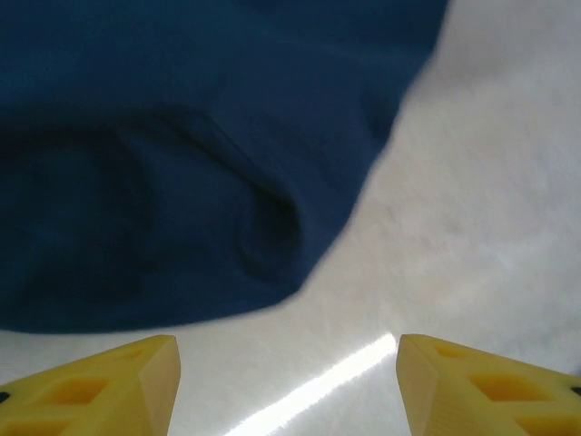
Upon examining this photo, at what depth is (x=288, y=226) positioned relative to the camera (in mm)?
197

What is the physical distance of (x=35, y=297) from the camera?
0.153 metres

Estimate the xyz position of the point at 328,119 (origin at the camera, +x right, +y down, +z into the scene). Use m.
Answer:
(0.025, -0.058, 0.208)

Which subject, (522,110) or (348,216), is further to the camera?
(522,110)

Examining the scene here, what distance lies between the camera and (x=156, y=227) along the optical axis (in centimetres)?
17.1

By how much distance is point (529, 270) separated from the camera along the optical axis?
0.276m

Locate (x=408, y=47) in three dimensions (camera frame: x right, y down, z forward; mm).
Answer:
(85, -119, 245)

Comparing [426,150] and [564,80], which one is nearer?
[426,150]

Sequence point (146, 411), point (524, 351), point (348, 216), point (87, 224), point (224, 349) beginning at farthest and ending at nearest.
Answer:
1. point (524, 351)
2. point (348, 216)
3. point (224, 349)
4. point (87, 224)
5. point (146, 411)

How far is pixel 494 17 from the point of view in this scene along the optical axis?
0.312 meters

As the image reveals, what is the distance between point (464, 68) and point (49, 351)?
344 millimetres

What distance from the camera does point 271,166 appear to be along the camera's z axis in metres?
0.191

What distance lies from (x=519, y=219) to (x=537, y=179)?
4.4cm

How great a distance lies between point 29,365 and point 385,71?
25.9cm

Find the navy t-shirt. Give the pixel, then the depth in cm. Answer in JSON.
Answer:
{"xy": [182, 154], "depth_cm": 18.0}

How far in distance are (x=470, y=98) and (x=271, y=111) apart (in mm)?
188

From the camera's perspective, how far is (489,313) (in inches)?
10.12

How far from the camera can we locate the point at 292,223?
0.197 meters
